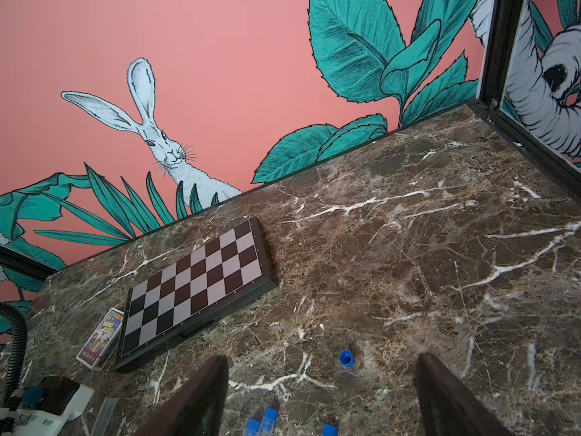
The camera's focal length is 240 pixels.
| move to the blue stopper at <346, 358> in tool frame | right by 1.3 inches / down by 7.1 inches / forward by 5.3 inches |
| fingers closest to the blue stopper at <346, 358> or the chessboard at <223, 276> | blue stopper |
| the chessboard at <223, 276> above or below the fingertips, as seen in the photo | above |
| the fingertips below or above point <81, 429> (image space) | above |
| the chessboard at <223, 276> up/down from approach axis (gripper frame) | down by 6.6 inches |
